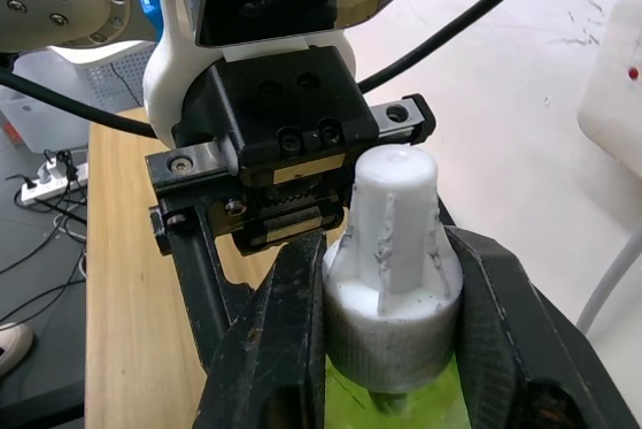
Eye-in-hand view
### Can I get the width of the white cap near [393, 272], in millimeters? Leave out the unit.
24

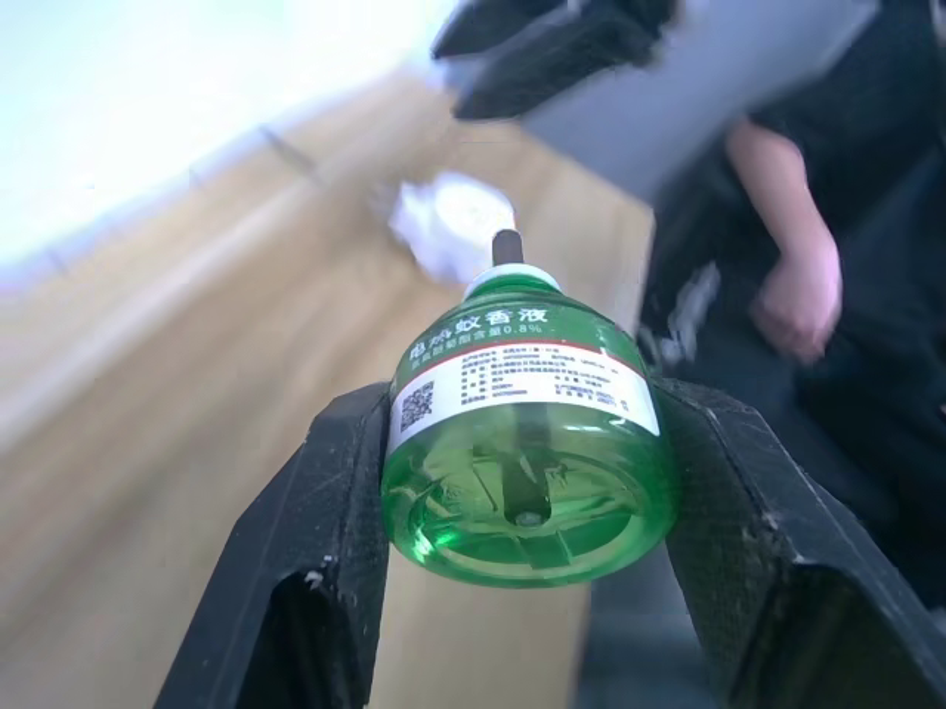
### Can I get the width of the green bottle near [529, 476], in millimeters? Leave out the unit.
46

